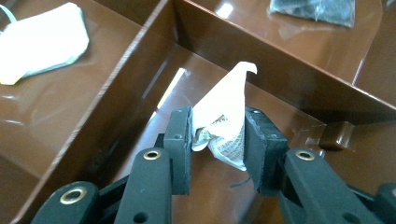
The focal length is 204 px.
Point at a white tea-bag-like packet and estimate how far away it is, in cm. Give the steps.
Location: (223, 121)
Edges: (192, 110), (243, 116)
Span in the image = √((243 − 192)² + (116 − 110)²) = 51 px
Physical span ≈ 2.4 cm
Distance from the camera = focal length × physical span ÷ span in the image = 204 × 2.4 ÷ 51 = 9.6 cm
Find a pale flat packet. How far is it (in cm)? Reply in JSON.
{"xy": [42, 39], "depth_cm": 13.5}
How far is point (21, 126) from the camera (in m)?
0.132
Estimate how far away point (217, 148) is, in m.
0.094
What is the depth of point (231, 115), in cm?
9.0
